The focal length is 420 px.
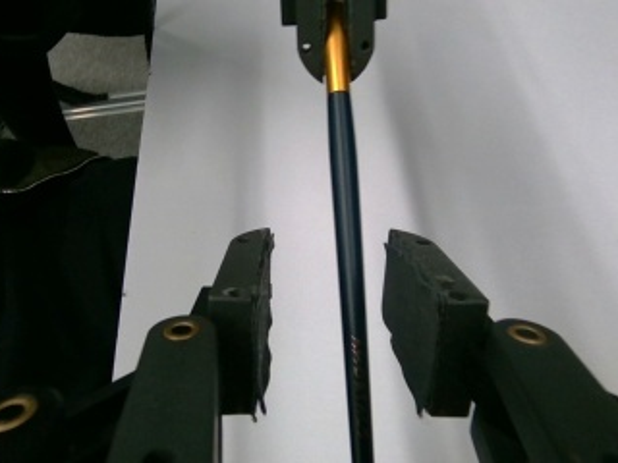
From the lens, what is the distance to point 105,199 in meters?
0.376

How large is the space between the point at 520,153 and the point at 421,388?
0.841ft

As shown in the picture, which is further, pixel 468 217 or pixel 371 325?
pixel 468 217

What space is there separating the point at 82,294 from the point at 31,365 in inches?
2.42

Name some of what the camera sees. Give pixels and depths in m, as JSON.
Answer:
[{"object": "dark barrel", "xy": [346, 240], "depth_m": 0.115}]

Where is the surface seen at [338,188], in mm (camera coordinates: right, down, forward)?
(8, -12, 116)

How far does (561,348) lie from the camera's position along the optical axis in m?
0.069

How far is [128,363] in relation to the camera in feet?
0.771

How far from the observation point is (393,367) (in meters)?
0.227

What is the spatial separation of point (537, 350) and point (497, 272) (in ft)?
0.646

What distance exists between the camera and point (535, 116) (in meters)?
0.309

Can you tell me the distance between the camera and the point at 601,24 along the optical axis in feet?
1.161

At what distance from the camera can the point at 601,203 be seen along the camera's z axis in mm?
270

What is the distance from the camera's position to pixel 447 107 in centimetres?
31.8

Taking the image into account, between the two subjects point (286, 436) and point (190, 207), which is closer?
point (286, 436)

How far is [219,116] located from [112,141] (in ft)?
3.401

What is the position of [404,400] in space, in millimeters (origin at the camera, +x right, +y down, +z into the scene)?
(49, 87, 219)

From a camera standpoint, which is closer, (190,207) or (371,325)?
(371,325)
